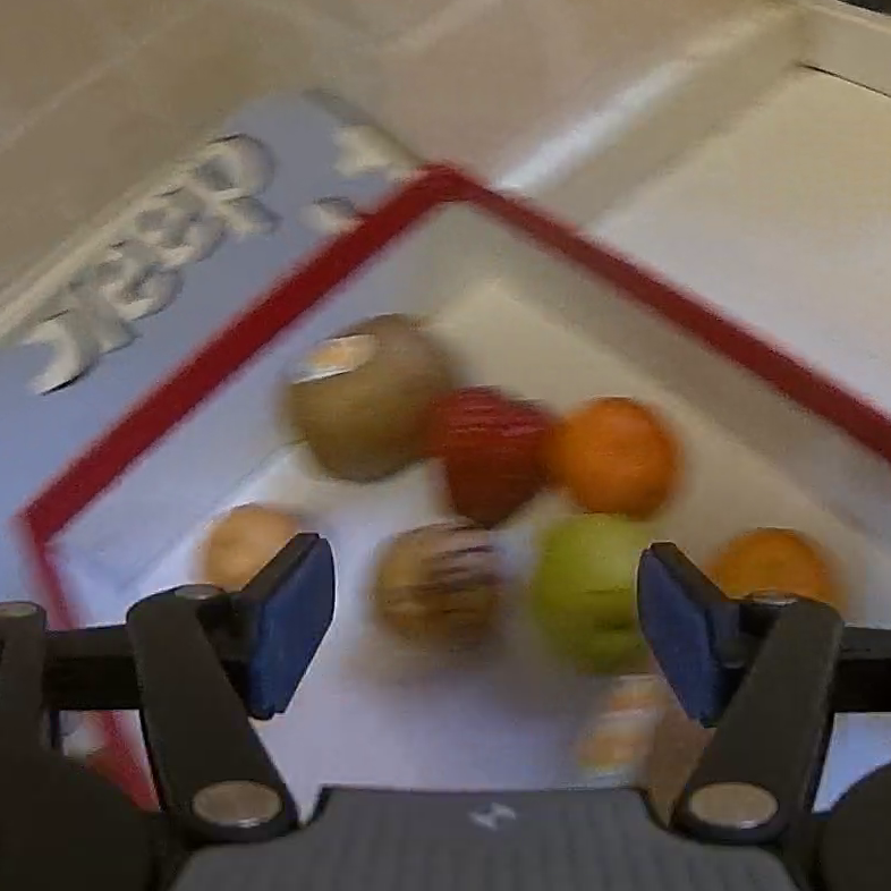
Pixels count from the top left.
Query: In standard image coordinates, where y grows downward, which of the green fruit near (583, 586) or the orange near (613, 452) has the smaller y value? Answer in JSON.
Result: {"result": "the orange"}
Query: Scanning the photo from its right edge to its left, does the centre come after or before the orange near (613, 452)? Answer in JSON.
Result: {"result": "after"}
